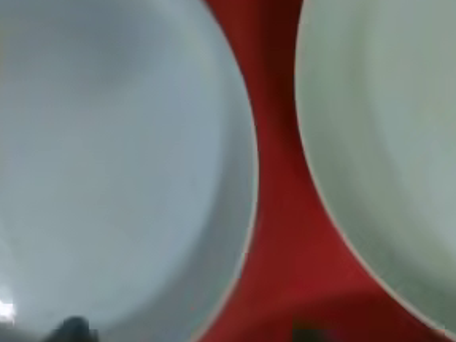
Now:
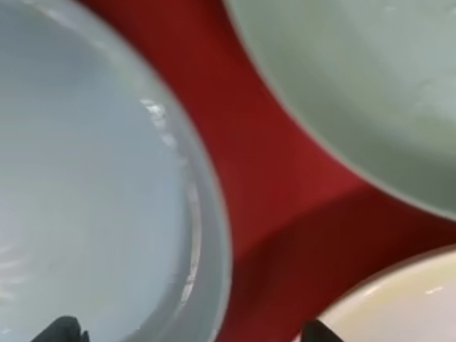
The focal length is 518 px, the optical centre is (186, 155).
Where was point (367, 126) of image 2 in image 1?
[376, 234]
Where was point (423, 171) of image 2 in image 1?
[417, 285]
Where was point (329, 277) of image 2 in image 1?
out of view
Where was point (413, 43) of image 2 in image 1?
[427, 175]
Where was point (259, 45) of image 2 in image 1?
[303, 140]
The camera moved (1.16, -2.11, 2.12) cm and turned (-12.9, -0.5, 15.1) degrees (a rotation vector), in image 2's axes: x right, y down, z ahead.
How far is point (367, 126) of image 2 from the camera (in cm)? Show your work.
Same point in image 1: (376, 234)
Lens distortion: small
Without the rotation = (376, 234) rotated by (12.9, 0.5, -15.1) degrees = (380, 65)
Disparity in y = 65 - 126 = -61 px
Pixels from centre = 65 - 155 = -90 px
Depth = (focal length * move down - pixels from centre * move ahead) / disparity = (518 * (-2.11) - (-90) * 2.12) / (-61) = (-1092.98 - (-190.8)) / (-61) = -902.18 / (-61) = 14.8 cm
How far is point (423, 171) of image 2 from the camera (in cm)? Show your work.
Same point in image 1: (417, 285)
Lens distortion: small
Without the rotation = (417, 285) rotated by (12.9, 0.5, -15.1) degrees = (429, 104)
Disparity in y = 104 - 171 = -67 px
Pixels from centre = 104 - 155 = -51 px
Depth = (focal length * move down - pixels from centre * move ahead) / disparity = (518 * (-2.11) - (-51) * 2.12) / (-67) = (-1092.98 - (-108.12)) / (-67) = -984.86 / (-67) = 14.7 cm
